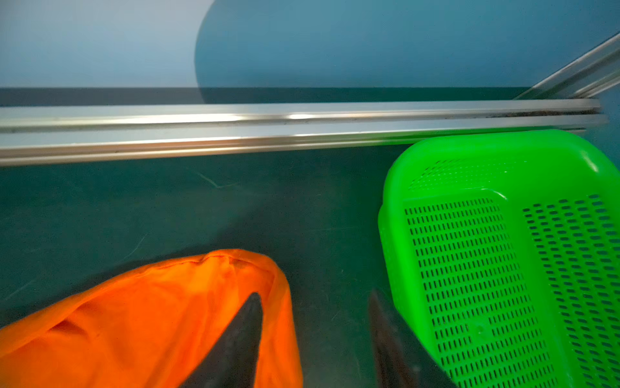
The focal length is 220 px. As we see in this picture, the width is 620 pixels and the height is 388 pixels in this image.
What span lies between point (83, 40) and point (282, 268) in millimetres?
278

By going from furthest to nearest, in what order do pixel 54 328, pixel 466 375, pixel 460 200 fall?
pixel 460 200
pixel 466 375
pixel 54 328

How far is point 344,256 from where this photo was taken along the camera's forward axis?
24.9cm

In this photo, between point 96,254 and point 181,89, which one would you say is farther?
point 181,89

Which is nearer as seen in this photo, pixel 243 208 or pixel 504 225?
pixel 243 208

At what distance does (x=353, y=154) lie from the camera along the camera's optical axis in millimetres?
281

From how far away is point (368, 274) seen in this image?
248 mm

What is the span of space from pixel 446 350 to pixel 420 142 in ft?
0.71

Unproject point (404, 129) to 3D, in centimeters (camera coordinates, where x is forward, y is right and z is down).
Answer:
(24.3, 10.6, -5.8)

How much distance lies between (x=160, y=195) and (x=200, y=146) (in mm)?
75

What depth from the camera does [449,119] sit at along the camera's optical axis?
253 mm

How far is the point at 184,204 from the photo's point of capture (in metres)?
0.24

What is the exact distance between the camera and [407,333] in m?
0.07

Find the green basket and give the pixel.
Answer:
(470, 268)

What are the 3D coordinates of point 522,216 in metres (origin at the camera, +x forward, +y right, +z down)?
(0.297, 0.292, 0.041)

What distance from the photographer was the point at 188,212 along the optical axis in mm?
235

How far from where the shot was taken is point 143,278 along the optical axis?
212 mm

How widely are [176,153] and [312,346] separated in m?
0.23
